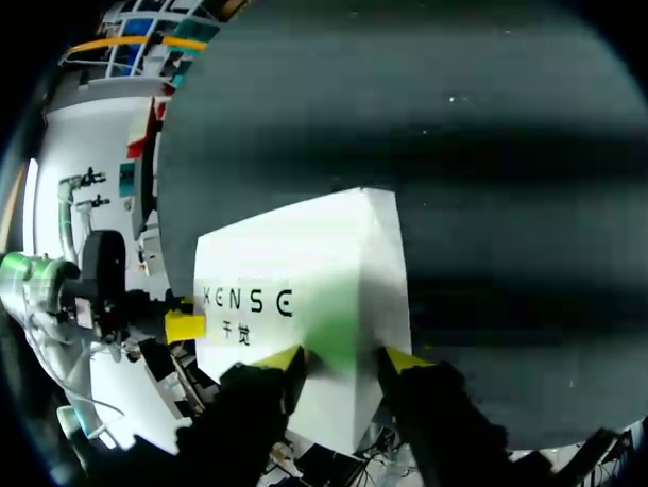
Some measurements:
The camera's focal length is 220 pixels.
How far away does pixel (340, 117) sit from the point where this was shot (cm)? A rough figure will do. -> 15
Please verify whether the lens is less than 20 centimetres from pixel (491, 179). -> Yes
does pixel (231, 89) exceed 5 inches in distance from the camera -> Yes
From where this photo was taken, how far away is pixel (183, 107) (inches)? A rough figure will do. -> 15
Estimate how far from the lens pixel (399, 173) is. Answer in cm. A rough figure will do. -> 13
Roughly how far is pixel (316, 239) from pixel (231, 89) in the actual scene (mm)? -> 292
